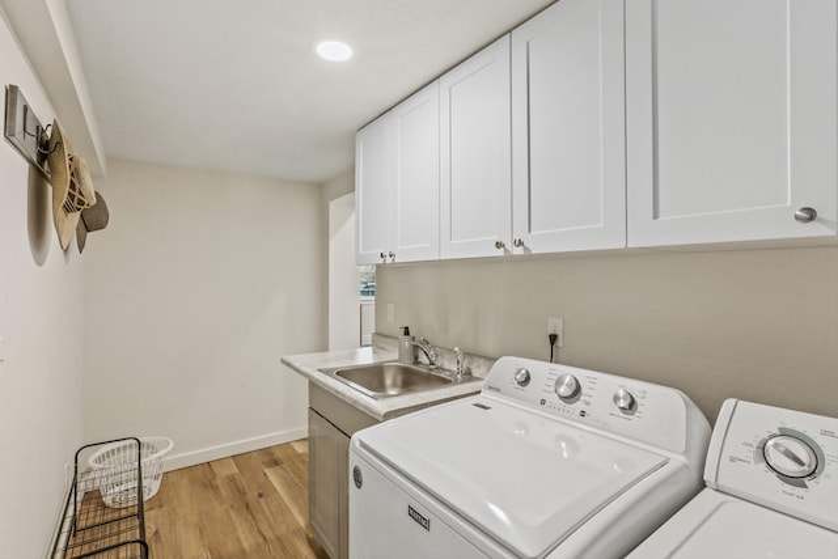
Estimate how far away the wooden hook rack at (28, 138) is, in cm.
129.3
